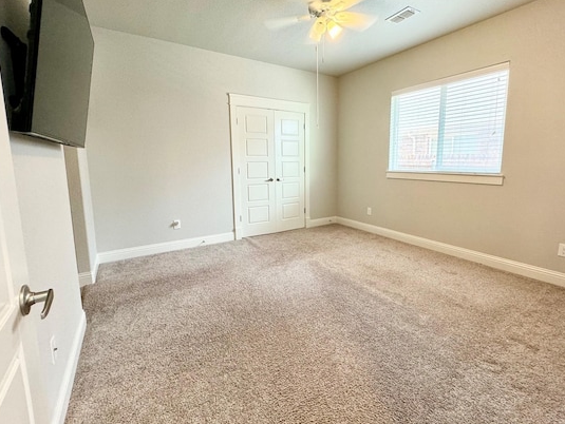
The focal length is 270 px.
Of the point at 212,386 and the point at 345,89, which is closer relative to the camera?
the point at 212,386

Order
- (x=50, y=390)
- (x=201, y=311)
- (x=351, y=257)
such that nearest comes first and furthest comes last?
(x=50, y=390)
(x=201, y=311)
(x=351, y=257)

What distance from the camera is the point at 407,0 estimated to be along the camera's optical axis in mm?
2319

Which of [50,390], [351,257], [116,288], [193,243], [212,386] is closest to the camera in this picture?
[50,390]

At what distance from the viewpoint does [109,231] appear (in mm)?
3422

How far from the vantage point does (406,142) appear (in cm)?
373

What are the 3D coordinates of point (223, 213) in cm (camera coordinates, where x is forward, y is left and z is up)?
(410, 86, -1)

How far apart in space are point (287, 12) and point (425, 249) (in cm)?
326

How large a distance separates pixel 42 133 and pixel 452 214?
3721mm

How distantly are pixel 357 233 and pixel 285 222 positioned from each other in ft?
4.00

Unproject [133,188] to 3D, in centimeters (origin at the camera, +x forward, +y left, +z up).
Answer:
(346, 181, 31)

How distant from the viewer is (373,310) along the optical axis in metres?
2.18

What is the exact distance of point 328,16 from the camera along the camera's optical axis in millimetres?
2315

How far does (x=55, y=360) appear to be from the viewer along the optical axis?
1410 millimetres

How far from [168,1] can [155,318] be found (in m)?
2.80

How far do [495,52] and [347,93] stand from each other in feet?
7.38

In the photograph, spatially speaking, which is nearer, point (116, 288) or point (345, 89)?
point (116, 288)

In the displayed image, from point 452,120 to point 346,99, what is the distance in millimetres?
1934

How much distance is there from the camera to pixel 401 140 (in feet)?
12.4

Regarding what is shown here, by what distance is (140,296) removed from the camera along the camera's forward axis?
2571 millimetres

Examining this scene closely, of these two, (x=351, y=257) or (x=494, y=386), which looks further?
(x=351, y=257)

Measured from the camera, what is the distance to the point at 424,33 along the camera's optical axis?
295 cm

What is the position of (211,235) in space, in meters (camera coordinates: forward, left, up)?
(4.06, 1.01, -0.33)
